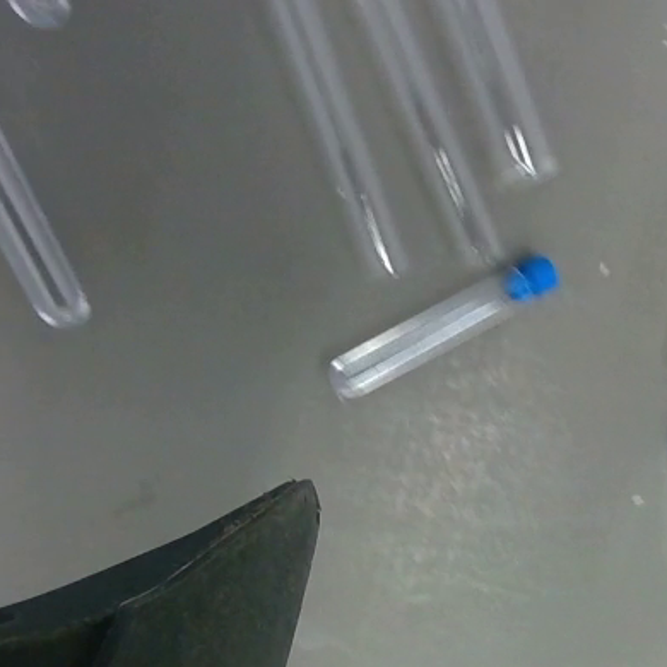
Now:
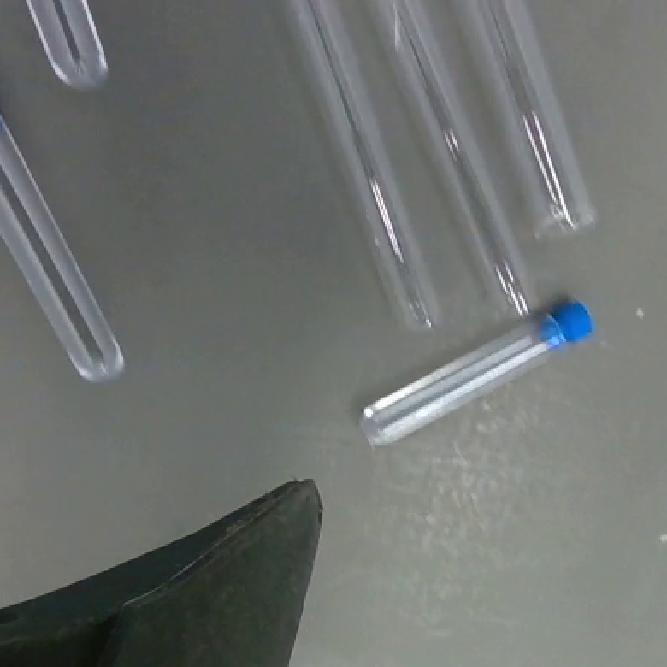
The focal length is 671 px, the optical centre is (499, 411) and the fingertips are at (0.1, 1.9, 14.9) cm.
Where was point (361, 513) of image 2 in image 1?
[333, 472]
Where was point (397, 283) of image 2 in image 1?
[363, 231]
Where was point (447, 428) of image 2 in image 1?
[416, 382]
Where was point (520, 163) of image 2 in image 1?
[482, 116]
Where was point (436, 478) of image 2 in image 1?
[408, 435]
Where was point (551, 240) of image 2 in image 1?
[514, 190]
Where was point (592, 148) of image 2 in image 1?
[552, 103]
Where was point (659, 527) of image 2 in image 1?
[632, 488]
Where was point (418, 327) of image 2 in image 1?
[384, 277]
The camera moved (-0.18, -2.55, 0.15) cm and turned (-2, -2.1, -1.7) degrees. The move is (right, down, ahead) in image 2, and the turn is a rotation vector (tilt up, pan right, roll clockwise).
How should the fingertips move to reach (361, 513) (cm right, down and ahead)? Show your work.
Same point in image 1: (333, 472)
Lens distortion: small
With the camera's turn undone = (333, 472) rotated by (2, 2.1, 1.7) degrees = (358, 444)
Shift in y = 444 - 513 = -69 px
Pixels from centre = 444 - 411 = 33 px
Depth = (focal length * move down - pixels from centre * move ahead) / shift = (671 * (-2.55) - 33 * 0.15) / (-69) = (-1711.05 - 4.95) / (-69) = -1716 / (-69) = 24.9 cm
Right of the camera = (x - centre x) * depth / focal length = (361 - 499) * 24.9 / 671 = -5.1 cm
Down from the camera = (y - centre y) * depth / focal length = (513 - 411) * 24.9 / 671 = 3.8 cm
From the fingertips = (right, down, depth) - fingertips = (-5.1, 3.8, 24.9) - (0.1, 1.9, 14.9) = (-5.2, 1.9, 10.0) cm
Between the fingers? no
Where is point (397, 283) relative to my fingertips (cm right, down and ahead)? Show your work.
Same point in image 1: (363, 231)
Lens distortion: small
With the camera's turn undone = (363, 231) rotated by (2, 2.1, 1.7) degrees = (393, 203)
Shift in y = 203 - 283 = -80 px
Pixels from centre = 203 - 411 = -208 px
Depth = (focal length * move down - pixels from centre * move ahead) / shift = (671 * (-2.55) - (-208) * 0.15) / (-80) = (-1711.05 - (-31.2)) / (-80) = -1679.85 / (-80) = 21.0 cm
Right of the camera = (x - centre x) * depth / focal length = (397 - 499) * 21.0 / 671 = -3.2 cm
Down from the camera = (y - centre y) * depth / focal length = (283 - 411) * 21.0 / 671 = -4.0 cm
From the fingertips = (right, down, depth) - fingertips = (-3.2, -4.0, 21.0) - (0.1, 1.9, 14.9) = (-3.3, -5.9, 6.1) cm
Between the fingers? no
